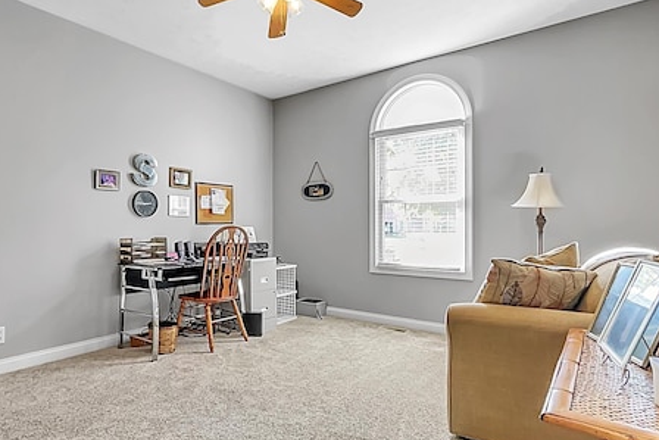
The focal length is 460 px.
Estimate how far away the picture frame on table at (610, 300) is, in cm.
181.3
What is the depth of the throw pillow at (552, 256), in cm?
251.0
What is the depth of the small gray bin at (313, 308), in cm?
502.0
